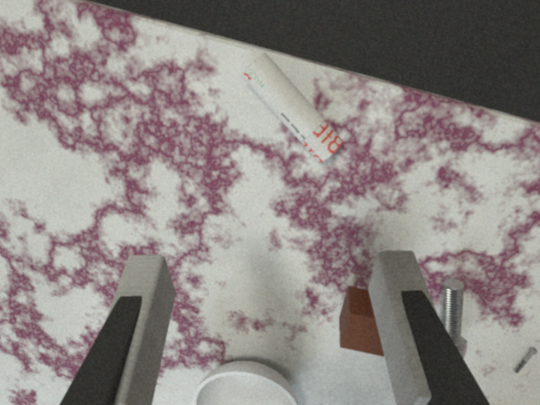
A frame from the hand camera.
Q: Please identify which of the bolt at x=454, y=312 and the battery at x=292, y=107 is nearest the camera.
Options: the battery | the bolt
A: the battery
Q: Which of the block at x=359, y=323 or the bowl at x=244, y=386 is the shorter distance from the camera?
Options: the block | the bowl
A: the block
Q: Camera-to-pixel x=107, y=51 range?
Options: 46.1 centimetres | 10.5 centimetres | 22.0 centimetres
A: 22.0 centimetres
Q: Is the distance from the camera to pixel x=9, y=164 greater than the distance to pixel x=126, y=59?
Options: Yes | No
A: Yes
Q: From the camera's point of view, which is nearer: pixel x=106, y=113 or pixel x=54, y=304?
Options: pixel x=54, y=304 | pixel x=106, y=113
A: pixel x=106, y=113
